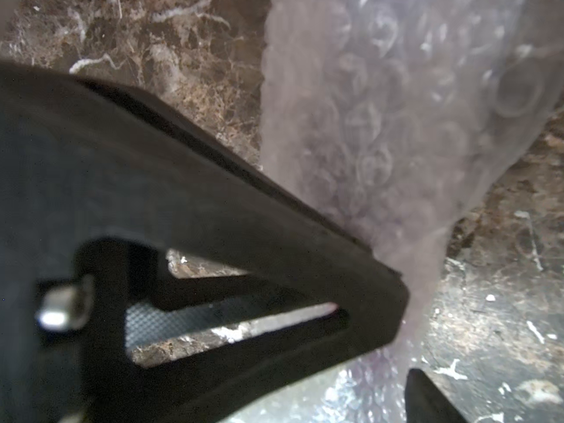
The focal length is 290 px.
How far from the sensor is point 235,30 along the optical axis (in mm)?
163

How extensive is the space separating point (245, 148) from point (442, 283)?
12.4cm

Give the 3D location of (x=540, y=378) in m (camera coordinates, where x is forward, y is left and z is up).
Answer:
(0.115, -0.113, -0.068)

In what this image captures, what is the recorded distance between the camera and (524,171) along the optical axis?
0.349ft

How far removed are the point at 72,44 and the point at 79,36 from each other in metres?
0.011

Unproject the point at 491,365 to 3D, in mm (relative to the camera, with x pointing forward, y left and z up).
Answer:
(125, -97, -66)

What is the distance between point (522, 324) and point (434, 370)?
46 millimetres

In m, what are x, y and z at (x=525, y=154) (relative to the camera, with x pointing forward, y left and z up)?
(0.105, -0.095, 0.021)

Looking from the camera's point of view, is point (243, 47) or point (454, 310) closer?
point (454, 310)

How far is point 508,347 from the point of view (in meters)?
0.120

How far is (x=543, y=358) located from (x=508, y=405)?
0.028 meters

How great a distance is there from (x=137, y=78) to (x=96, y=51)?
46mm

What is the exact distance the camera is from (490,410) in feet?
0.421

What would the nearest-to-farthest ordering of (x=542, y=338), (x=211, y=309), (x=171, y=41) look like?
(x=211, y=309)
(x=542, y=338)
(x=171, y=41)

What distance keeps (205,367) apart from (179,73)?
17.3 cm

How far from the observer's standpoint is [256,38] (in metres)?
0.157

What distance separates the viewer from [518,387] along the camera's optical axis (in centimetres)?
12.0

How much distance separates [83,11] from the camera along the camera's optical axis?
0.225m

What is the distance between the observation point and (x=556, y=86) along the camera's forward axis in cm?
9.7

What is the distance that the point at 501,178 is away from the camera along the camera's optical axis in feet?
0.362

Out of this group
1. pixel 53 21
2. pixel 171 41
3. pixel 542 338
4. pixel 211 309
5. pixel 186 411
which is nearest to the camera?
pixel 186 411

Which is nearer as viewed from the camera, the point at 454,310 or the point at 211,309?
the point at 211,309

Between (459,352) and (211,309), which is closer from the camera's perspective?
(211,309)
